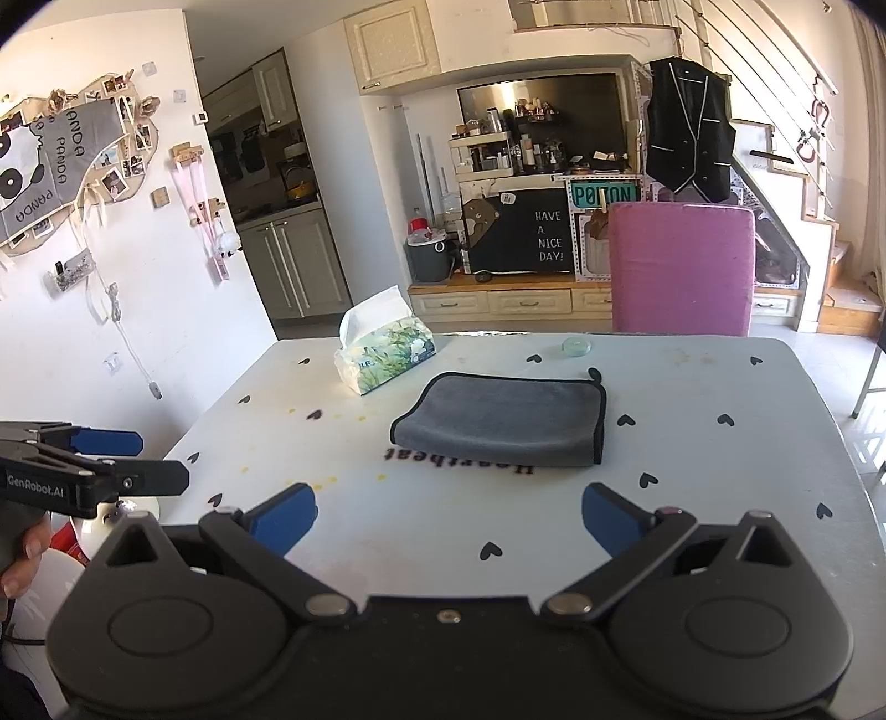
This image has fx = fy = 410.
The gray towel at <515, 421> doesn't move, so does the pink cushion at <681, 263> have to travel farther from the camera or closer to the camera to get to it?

closer

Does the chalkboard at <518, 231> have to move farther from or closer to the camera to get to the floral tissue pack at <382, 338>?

closer

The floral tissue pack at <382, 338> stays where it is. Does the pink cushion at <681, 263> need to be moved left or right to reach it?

left

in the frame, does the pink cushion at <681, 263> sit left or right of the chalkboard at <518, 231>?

right

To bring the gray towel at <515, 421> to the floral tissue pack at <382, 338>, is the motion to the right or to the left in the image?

left

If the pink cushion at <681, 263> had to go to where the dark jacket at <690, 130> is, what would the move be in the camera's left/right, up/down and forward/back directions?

0.03 metres right; 0.60 metres up; 0.26 metres back

